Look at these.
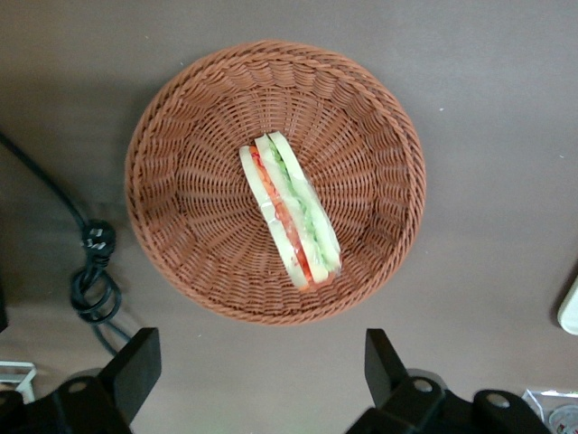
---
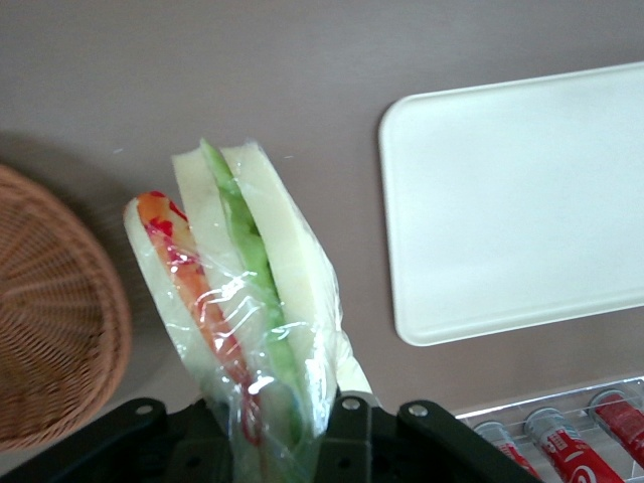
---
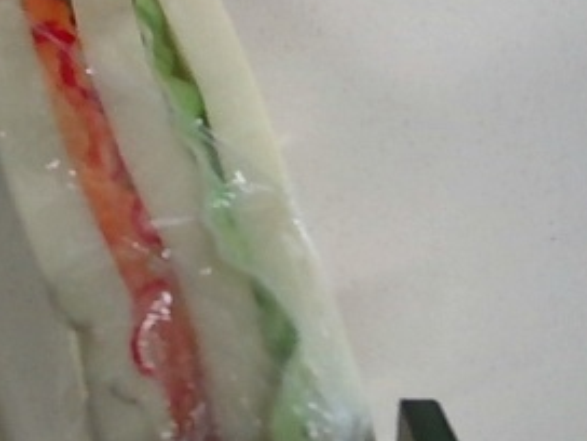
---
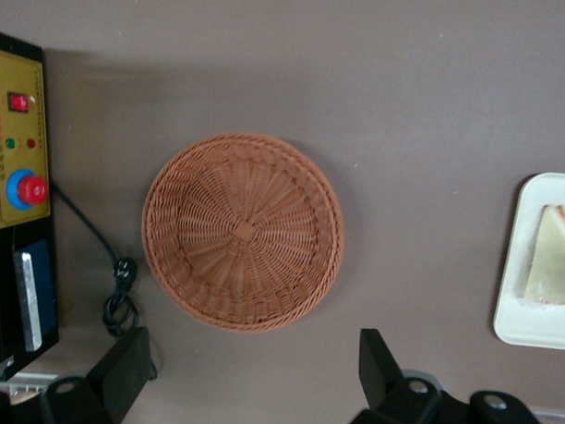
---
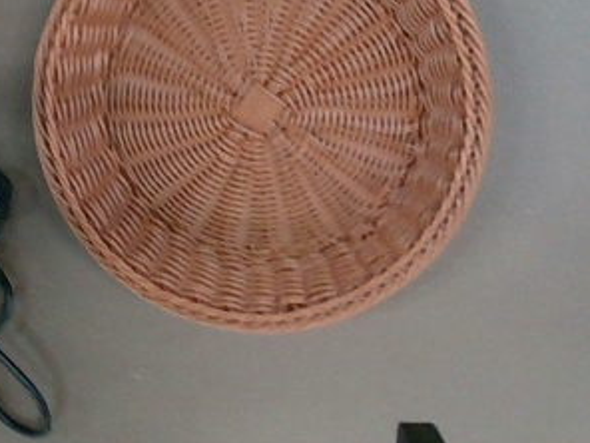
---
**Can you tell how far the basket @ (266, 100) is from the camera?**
20.6 inches

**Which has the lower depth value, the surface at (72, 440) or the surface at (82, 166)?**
The surface at (82, 166)

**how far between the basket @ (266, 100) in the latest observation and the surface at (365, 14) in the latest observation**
3.4 inches

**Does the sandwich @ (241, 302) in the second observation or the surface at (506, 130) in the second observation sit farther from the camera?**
The surface at (506, 130) in the second observation

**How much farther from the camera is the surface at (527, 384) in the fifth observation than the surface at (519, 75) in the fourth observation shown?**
4.4 inches

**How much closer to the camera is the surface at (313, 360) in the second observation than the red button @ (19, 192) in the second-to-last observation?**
15.4 inches

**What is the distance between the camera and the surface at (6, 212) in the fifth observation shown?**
22.3 inches

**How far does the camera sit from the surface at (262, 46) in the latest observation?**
20.2 inches

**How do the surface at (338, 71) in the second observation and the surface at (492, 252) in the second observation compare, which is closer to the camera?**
The surface at (338, 71) in the second observation

